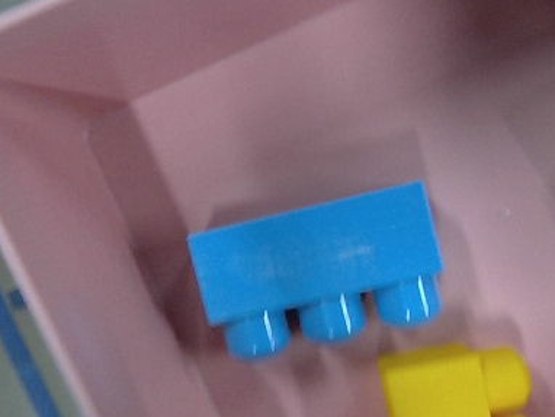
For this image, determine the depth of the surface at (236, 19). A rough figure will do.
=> It's about 27cm away.
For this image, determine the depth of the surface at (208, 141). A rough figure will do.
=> It's about 30cm away.
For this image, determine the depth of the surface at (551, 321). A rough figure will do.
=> It's about 29cm away.
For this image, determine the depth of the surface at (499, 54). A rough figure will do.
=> It's about 29cm away.
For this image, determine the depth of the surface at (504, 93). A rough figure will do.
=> It's about 29cm away.
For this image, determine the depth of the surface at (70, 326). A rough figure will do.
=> It's about 21cm away.
